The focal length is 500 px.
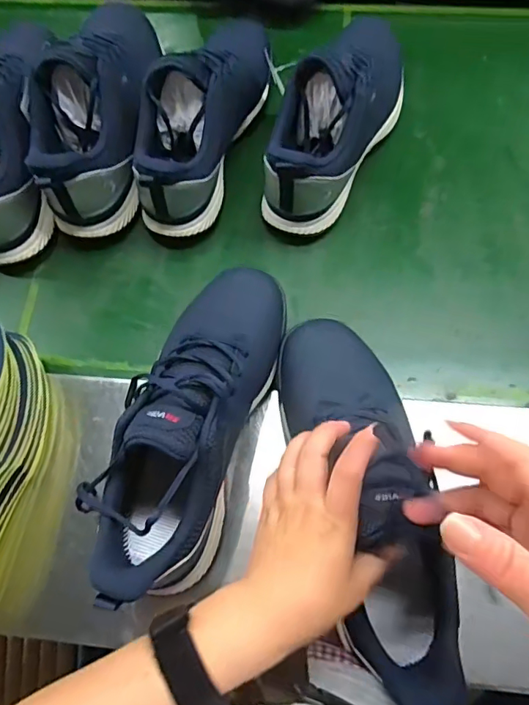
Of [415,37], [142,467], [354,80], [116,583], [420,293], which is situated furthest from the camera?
[415,37]

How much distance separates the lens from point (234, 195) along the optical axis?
603mm

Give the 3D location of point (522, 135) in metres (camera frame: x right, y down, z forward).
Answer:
(0.306, -0.258, 0.600)

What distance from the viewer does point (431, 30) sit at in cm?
65.7

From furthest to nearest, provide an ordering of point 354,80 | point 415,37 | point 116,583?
point 415,37 → point 354,80 → point 116,583

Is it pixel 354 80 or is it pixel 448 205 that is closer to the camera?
pixel 354 80

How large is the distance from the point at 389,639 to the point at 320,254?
1.260 feet

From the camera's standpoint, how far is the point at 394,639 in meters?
0.40

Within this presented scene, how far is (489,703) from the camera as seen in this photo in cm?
87.6

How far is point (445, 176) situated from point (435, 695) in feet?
1.68

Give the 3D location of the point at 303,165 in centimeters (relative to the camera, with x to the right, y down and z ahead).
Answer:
(3.7, -17.5, 47.3)

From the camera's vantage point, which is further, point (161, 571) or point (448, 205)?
point (448, 205)

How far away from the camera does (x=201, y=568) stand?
0.43 meters

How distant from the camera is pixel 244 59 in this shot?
56.9cm

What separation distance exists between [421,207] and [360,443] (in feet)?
1.22

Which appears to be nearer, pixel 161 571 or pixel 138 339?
pixel 161 571

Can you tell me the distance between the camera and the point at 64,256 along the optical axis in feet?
2.00

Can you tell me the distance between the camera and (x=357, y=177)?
0.60 meters

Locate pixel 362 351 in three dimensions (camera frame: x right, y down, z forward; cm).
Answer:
(8.7, -0.1, 44.7)

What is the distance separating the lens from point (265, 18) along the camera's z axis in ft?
2.24

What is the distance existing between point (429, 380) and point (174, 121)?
0.39 m

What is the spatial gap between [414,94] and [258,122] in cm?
19.6

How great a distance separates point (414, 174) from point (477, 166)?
0.07m
